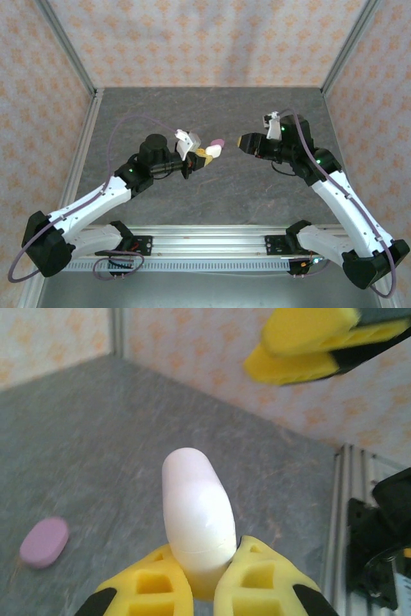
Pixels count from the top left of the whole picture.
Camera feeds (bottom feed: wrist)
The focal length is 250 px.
[request] Verify: the spot at (x=109, y=597) has smaller depth from the camera than the spot at (x=252, y=500). Write 1 for yes and 0 for no.
[reply] 1
[request] Verify: the white charging case located at (x=196, y=513) has smaller depth from the camera than the spot at (x=16, y=579). Write 1 for yes and 0 for no.
[reply] 1
[request] Verify: the spot at (x=119, y=568) has smaller depth from the camera than the spot at (x=381, y=542). Write 1 for yes and 0 for no.
[reply] 1
[request] Verify: the spot at (x=292, y=325) has smaller depth from the camera than the spot at (x=239, y=444). Write 1 for yes and 0 for no.
[reply] 1
[request] Between the spot at (x=119, y=568) and the white charging case located at (x=196, y=513), how far is it? Answer in a sentence.
[reply] The 3D distance between the white charging case located at (x=196, y=513) and the spot at (x=119, y=568) comes to 297 mm.
[request] I'd like to know the distance between the spot at (x=109, y=597) and the spot at (x=292, y=325). Answer in a sentence.
[reply] Going straight from the spot at (x=109, y=597) to the spot at (x=292, y=325) covers 125 mm.
